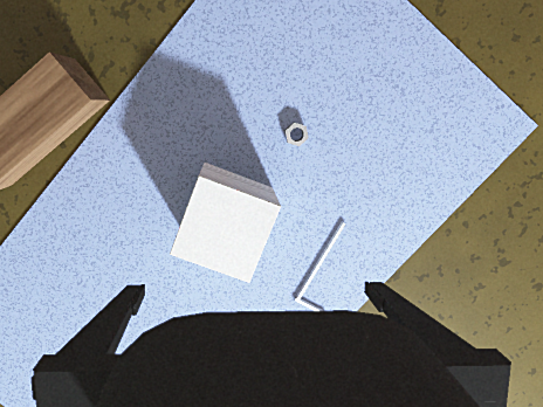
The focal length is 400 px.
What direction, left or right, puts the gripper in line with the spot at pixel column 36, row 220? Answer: Left.
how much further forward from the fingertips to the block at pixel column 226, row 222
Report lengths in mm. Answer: 68 mm.
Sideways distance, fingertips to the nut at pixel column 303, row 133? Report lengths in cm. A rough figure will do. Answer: Right by 4 cm.
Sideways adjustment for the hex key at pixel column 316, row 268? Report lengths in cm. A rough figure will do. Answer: Right by 5 cm.
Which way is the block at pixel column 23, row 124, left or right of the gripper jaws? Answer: Left.
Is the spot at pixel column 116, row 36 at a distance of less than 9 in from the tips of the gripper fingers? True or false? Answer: True.
